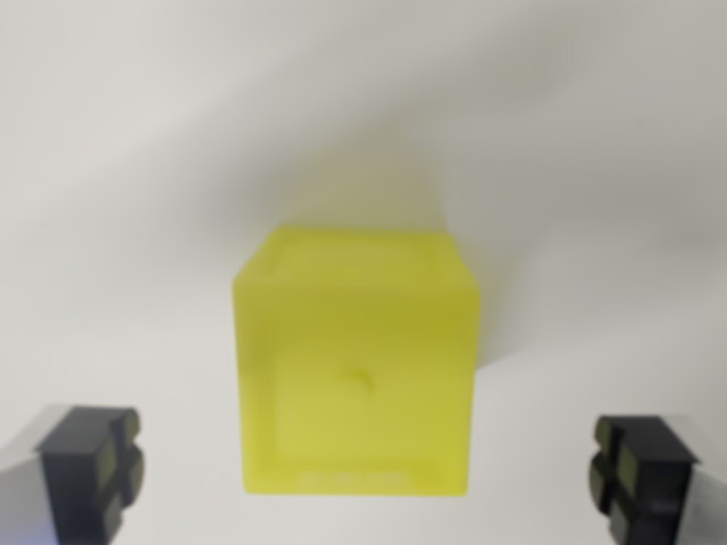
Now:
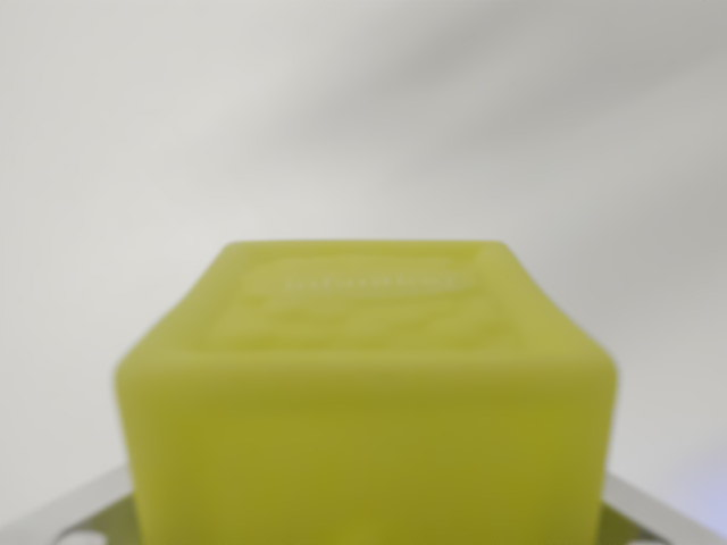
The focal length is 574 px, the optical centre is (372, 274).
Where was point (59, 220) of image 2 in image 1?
out of view
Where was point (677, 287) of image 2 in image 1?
out of view
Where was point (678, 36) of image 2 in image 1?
out of view
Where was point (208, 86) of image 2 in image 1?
[14, 114]
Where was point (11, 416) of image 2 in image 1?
out of view
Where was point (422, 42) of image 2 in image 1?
[460, 36]
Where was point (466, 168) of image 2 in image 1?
[537, 288]
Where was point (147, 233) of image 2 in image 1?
out of view
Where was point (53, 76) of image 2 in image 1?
out of view
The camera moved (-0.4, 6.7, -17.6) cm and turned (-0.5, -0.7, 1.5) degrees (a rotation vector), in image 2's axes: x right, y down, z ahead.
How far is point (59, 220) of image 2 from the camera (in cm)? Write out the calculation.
In image 1: out of view, so can't triangulate
Depth by eye ≈ 36.5 cm
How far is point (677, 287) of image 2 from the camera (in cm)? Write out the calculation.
In image 1: out of view, so can't triangulate
Depth by eye ≈ 37.2 cm
